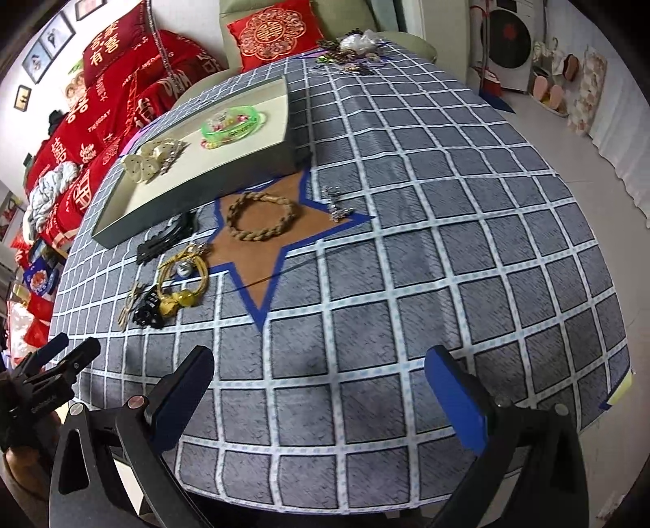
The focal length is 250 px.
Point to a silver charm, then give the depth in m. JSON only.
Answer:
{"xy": [333, 206], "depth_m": 0.183}

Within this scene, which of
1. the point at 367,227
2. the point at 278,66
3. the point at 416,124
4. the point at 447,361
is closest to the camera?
the point at 447,361

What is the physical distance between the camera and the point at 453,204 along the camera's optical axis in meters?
0.158

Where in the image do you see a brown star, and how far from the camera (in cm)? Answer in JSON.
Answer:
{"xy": [259, 259], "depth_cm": 17.9}

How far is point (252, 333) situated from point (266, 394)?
0.041 metres

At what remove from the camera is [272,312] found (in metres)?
0.159

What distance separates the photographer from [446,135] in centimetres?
19.4

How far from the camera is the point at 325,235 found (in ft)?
0.569

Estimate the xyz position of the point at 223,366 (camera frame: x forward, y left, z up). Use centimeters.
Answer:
(15.1, 6.4, -6.0)

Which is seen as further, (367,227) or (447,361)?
(367,227)

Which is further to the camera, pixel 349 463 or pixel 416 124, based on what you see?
pixel 416 124

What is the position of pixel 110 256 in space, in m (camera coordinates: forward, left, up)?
(0.251, 0.282, 0.029)

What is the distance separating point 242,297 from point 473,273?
15.6 centimetres

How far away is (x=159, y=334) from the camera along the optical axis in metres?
0.175

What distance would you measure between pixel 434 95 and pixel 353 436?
0.365 meters

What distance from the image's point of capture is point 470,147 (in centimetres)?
18.1

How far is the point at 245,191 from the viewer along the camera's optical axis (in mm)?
208

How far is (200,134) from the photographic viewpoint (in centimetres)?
31.3

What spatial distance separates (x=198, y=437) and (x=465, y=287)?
0.204 metres

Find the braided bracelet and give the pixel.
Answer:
[263, 217]
